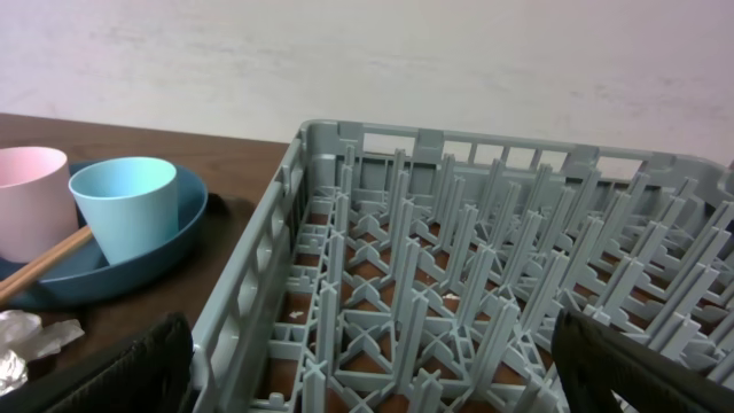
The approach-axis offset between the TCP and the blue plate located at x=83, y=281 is 14.2 cm.
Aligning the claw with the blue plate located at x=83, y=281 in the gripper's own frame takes 20.0 cm left and 8.7 cm down.
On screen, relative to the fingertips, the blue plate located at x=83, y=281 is higher.
